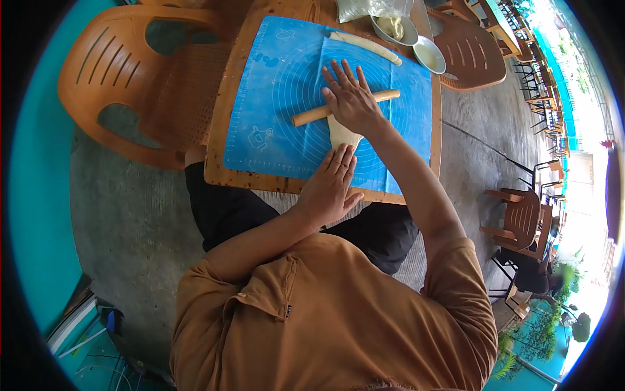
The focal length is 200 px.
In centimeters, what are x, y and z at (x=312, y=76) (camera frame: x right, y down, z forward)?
(-1.0, -25.7, 38.2)

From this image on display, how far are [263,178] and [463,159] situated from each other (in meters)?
1.581

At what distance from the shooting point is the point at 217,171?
0.362 meters

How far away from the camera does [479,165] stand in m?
1.323

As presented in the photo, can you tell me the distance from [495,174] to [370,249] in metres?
1.911

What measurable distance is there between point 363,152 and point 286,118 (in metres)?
0.180

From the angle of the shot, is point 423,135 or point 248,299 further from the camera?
point 423,135

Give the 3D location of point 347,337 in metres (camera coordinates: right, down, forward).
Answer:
(0.034, 0.160, 0.182)

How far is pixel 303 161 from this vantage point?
0.401 metres

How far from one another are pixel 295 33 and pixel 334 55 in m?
0.111

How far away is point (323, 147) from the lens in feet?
1.326

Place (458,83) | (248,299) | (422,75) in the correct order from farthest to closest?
(458,83) > (422,75) > (248,299)

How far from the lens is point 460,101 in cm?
123.7

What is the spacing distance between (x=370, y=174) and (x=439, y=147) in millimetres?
256

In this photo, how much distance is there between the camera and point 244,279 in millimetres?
310

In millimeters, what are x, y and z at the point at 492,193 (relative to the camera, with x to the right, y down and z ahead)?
(1750, -12, 1423)

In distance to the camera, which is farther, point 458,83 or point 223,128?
point 458,83

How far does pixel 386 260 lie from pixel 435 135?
0.381 m

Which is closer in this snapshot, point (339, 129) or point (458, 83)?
point (339, 129)

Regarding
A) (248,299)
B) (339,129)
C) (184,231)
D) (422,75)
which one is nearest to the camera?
(248,299)

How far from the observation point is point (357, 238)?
0.563 m

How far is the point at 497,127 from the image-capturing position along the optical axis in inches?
54.77

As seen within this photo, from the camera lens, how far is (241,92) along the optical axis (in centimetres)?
35.4
